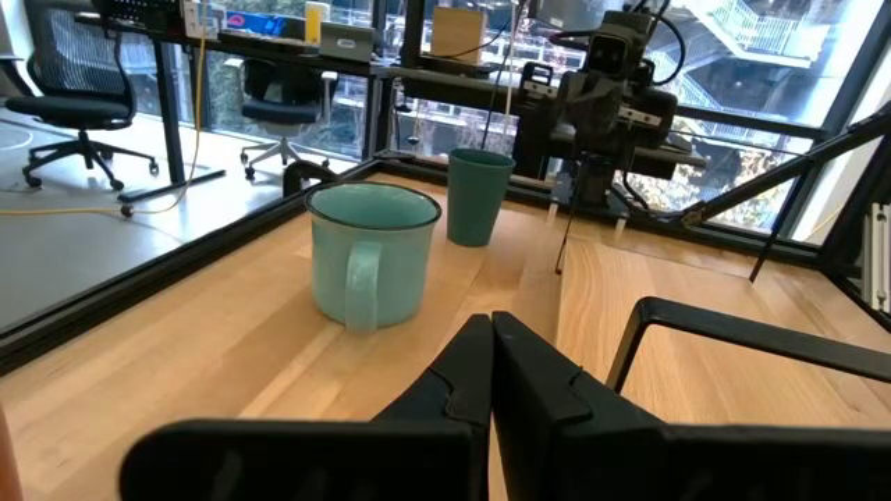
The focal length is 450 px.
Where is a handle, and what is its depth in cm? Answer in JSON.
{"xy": [366, 249], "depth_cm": 33.2}
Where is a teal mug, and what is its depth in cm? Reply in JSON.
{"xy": [366, 283], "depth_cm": 32.2}
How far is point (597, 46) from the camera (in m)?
0.522
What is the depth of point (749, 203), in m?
0.724
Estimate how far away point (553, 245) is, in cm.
60.7
